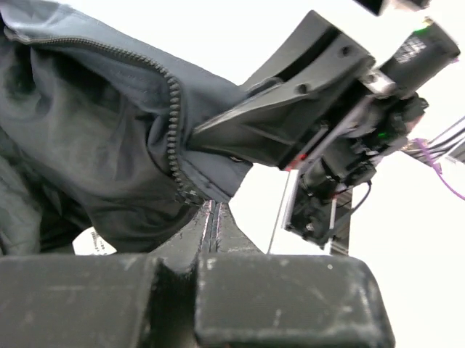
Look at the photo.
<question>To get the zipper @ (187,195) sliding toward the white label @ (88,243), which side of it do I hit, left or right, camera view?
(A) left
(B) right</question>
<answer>B</answer>
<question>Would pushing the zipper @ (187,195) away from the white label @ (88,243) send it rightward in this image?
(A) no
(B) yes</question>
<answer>B</answer>
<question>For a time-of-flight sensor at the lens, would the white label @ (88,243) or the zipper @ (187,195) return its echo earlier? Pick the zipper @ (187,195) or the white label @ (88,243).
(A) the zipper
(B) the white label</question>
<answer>A</answer>
